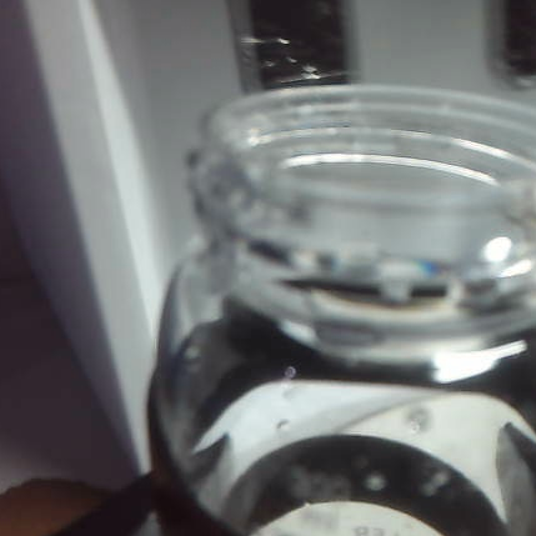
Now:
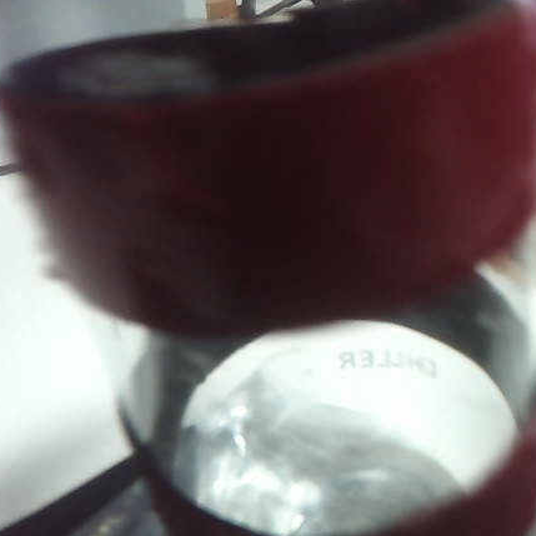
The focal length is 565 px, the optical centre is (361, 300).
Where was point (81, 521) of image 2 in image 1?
on the gripper
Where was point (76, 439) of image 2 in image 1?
out of view
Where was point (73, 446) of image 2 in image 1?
out of view
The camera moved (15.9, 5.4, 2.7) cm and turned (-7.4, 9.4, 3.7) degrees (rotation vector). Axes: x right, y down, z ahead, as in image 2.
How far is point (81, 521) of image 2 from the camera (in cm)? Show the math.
Same point in image 1: it moves with the camera, so can't triangulate
Depth by eye ≈ 7.4 cm
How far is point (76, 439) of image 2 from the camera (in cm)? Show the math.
Same point in image 1: out of view, so can't triangulate
Depth by eye ≈ 15.8 cm
